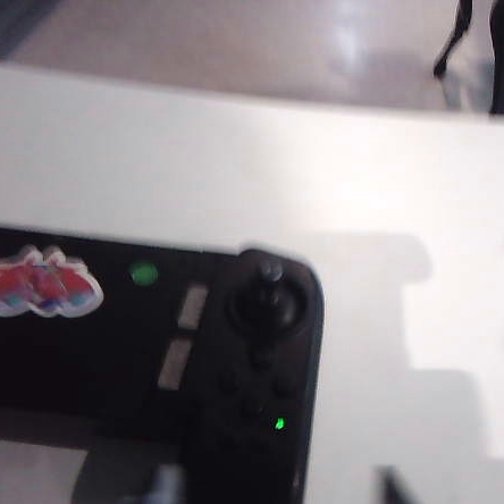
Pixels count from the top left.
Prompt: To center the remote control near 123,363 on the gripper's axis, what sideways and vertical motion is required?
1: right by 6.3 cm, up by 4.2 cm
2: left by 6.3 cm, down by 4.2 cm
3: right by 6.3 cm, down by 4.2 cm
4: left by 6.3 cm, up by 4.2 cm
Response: 2

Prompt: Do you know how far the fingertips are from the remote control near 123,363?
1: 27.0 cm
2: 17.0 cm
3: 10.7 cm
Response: 3

